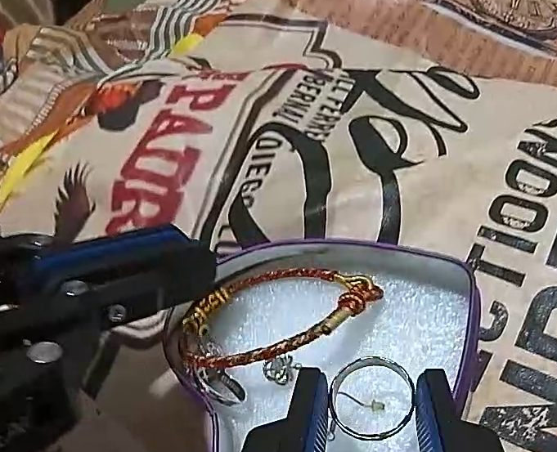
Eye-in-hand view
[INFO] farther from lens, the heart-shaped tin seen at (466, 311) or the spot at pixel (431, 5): the spot at pixel (431, 5)
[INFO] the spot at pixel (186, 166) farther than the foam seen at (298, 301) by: 7 cm
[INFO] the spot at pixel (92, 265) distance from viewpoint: 13 cm
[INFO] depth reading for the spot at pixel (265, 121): 24 cm
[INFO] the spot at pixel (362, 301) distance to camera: 15 cm
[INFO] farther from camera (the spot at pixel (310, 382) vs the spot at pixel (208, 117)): the spot at pixel (208, 117)
